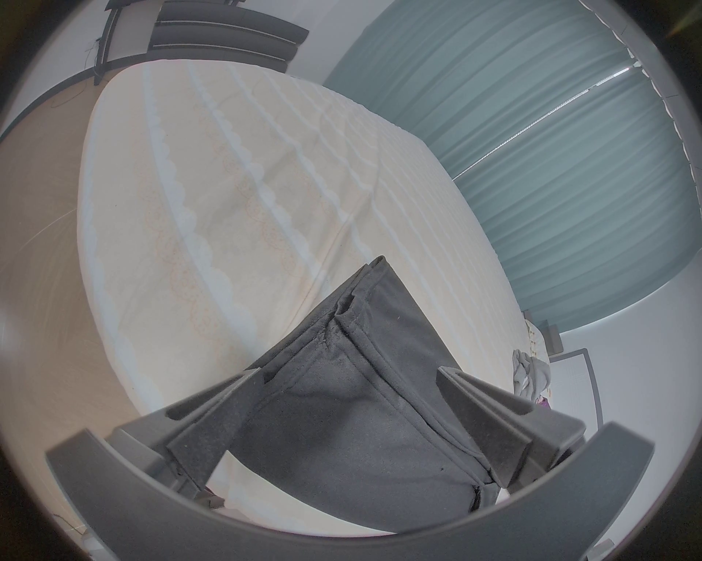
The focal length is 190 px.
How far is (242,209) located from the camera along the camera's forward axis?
0.457ft

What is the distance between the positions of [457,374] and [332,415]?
0.289 ft

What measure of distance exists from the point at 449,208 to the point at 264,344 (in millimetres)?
668

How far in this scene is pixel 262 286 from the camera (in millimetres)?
128

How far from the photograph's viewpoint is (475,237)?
0.699 m

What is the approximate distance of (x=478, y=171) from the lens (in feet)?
3.637

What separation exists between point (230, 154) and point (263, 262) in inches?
4.90

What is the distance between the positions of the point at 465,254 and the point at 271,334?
530mm

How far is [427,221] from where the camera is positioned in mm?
374

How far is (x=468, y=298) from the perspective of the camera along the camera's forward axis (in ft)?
1.216

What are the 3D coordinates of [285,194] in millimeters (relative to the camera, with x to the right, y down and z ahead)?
(-63, -85, 171)

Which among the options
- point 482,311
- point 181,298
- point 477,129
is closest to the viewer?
point 181,298

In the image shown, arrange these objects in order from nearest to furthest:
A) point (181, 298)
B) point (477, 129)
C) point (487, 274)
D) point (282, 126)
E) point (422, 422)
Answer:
point (181, 298), point (422, 422), point (282, 126), point (487, 274), point (477, 129)

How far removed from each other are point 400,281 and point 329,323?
0.111 m

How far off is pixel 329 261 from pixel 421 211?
29.3 cm

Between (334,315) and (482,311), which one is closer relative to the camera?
(334,315)

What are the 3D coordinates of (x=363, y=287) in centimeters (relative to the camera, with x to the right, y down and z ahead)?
(1.3, 0.7, 17.6)

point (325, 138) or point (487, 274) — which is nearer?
point (325, 138)

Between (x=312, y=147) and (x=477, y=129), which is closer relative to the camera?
(x=312, y=147)

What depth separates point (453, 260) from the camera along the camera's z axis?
389 mm

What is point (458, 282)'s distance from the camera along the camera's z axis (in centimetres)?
36.0

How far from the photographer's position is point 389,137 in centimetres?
51.3

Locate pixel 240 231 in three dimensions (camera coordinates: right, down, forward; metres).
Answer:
(-0.085, -0.038, 0.132)
